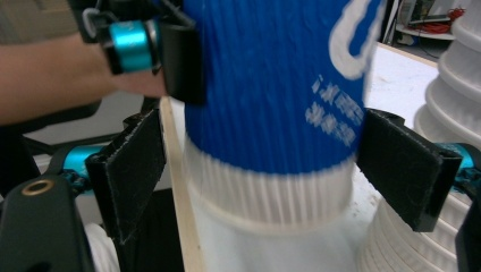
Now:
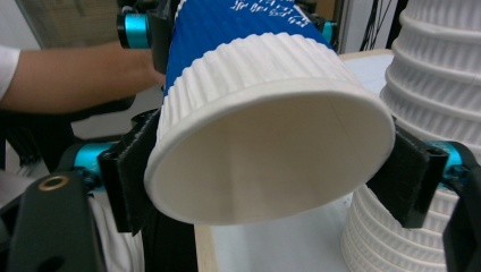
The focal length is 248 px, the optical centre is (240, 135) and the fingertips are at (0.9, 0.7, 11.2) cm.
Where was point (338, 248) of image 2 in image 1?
[357, 260]
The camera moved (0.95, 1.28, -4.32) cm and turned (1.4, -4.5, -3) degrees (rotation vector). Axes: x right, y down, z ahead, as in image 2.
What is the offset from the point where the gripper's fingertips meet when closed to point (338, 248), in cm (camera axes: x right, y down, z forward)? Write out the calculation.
Match in image 1: (357, 260)
Lens distortion: small
With the camera's turn undone = (357, 260) rotated by (-1.4, 4.5, 3) degrees = (376, 280)
Shift in x = 376 − 338 = 38 px
Pixels from centre = 376 − 240 = 136 px
Depth = (focal length × move right − pixels from centre × move ahead) ÷ shift = (248 × 0.95 − 136 × (-4.32)) ÷ 38 = (235.6 − (-587.52)) ÷ 38 = 823.12 ÷ 38 = 21.7 cm
Right of the camera ≈ 8.7 cm
Down from the camera ≈ 10.0 cm
From the fingertips = (right, down, depth) − fingertips = (8.7, 10.0, 21.7) − (0.9, 0.7, 11.2) = (7.8, 9.3, 10.5) cm
If I closed now, would that point be between the fingertips? no
